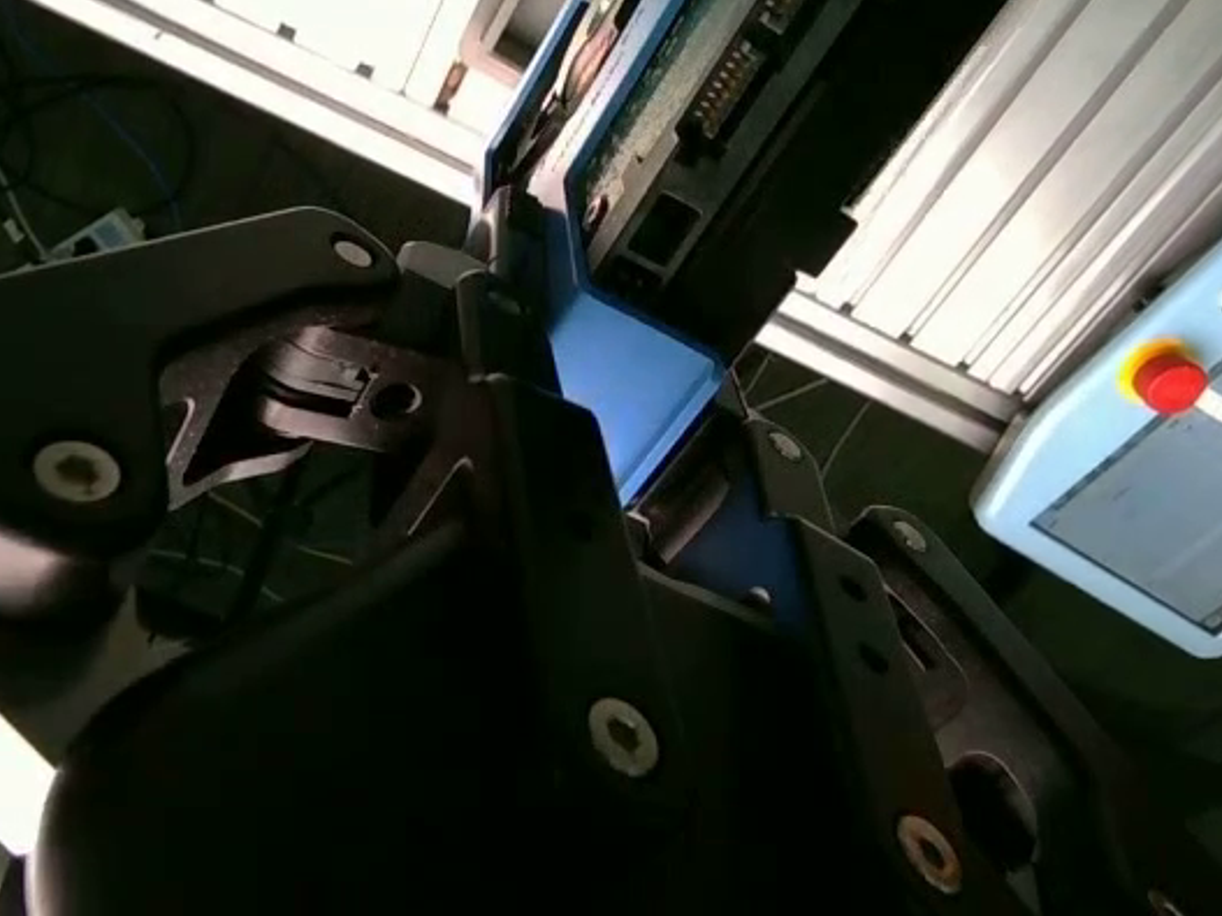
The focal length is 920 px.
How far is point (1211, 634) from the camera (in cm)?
55.6
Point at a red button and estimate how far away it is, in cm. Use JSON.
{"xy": [1169, 383], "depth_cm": 44.8}
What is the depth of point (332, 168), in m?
1.324
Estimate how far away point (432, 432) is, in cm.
11.3
